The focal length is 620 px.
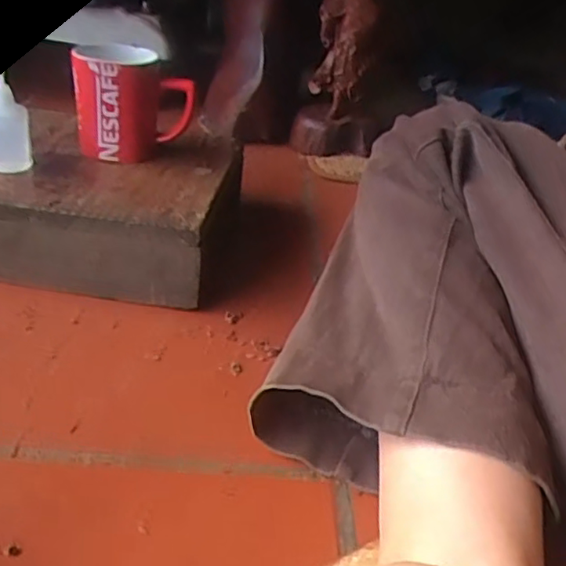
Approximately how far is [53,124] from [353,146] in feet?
1.312

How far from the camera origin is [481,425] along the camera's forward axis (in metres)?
0.304

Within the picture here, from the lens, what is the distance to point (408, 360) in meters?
0.339

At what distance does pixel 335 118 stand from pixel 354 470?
1.908 feet

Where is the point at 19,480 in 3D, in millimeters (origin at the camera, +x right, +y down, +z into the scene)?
(-152, 114, 357)

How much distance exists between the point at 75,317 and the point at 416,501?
316 millimetres

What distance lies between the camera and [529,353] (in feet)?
1.155

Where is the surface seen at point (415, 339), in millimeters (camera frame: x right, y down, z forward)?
(74, 31, 345)

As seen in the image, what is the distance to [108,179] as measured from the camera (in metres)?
0.544

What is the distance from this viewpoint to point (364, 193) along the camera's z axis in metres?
0.450

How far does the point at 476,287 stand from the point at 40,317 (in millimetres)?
331

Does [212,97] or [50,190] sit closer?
[50,190]

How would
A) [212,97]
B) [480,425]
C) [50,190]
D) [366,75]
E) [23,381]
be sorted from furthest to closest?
[212,97] → [366,75] → [50,190] → [23,381] → [480,425]

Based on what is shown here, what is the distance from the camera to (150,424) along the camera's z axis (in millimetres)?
405

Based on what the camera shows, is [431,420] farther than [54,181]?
No

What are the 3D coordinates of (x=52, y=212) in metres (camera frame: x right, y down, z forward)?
(-0.180, -0.055, 0.482)

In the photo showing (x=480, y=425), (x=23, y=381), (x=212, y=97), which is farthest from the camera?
(x=212, y=97)

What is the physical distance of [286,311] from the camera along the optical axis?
0.545m

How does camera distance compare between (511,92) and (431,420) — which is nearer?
(431,420)

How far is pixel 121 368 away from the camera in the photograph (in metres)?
0.450

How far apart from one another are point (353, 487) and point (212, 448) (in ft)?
0.303

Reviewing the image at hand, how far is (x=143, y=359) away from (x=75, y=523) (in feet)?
0.478

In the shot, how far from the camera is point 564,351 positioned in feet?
1.093
